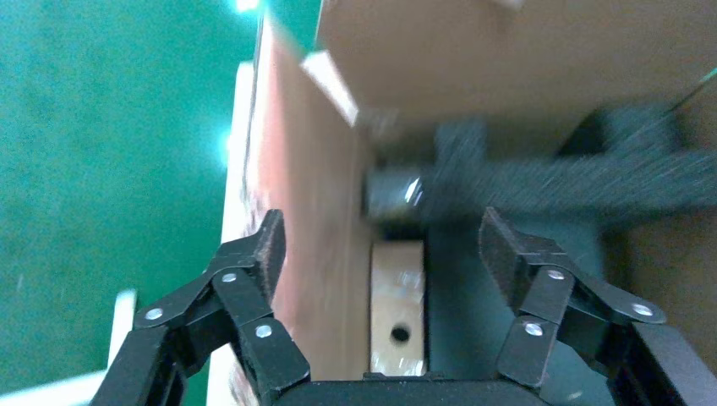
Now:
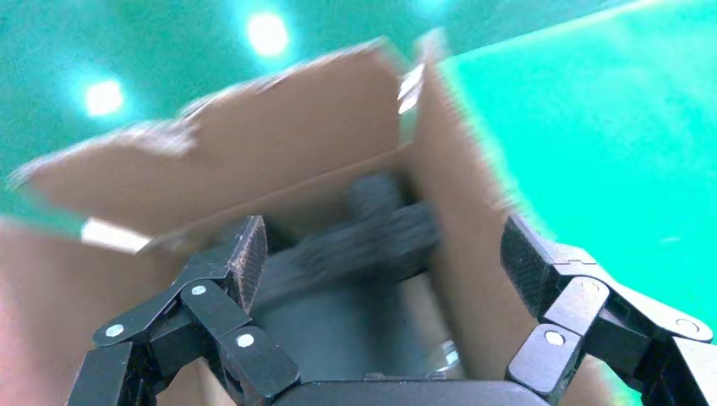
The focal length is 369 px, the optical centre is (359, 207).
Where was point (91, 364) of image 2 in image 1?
on the gripper
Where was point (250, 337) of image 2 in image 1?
on the gripper
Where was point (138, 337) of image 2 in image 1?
on the gripper
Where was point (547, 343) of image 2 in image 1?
on the gripper
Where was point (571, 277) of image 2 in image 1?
on the gripper
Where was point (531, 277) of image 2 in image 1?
on the gripper
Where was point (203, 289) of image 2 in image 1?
on the gripper
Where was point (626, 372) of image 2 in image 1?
on the gripper
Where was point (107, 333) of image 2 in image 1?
on the gripper
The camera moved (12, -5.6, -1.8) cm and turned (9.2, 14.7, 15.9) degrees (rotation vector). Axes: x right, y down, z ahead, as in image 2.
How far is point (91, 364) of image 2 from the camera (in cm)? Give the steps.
Same point in image 1: it moves with the camera, so can't triangulate
Depth ≈ 8.1 cm
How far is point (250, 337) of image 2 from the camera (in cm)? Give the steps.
Same point in image 1: it moves with the camera, so can't triangulate
Depth ≈ 8.7 cm
